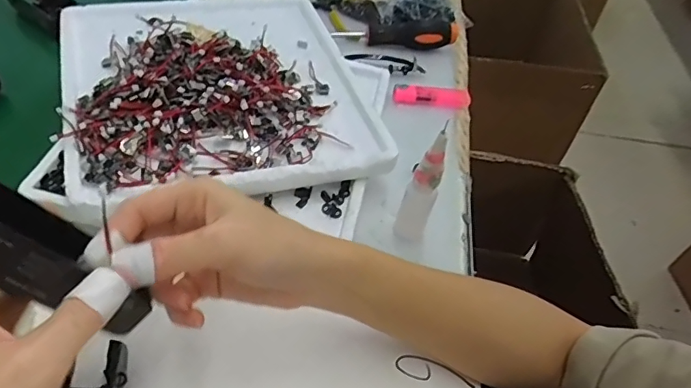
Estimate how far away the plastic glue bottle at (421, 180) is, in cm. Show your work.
Edge pixels: (448, 119), (404, 239)
Physical size ≈ 9.7 cm
Size in the image = √((448 − 404)² + (239 − 119)²) = 128 px
Focal length ≈ 500 px
Depth = focal length × physical size ÷ size in the image = 500 × 9.7 ÷ 128 = 37.9 cm
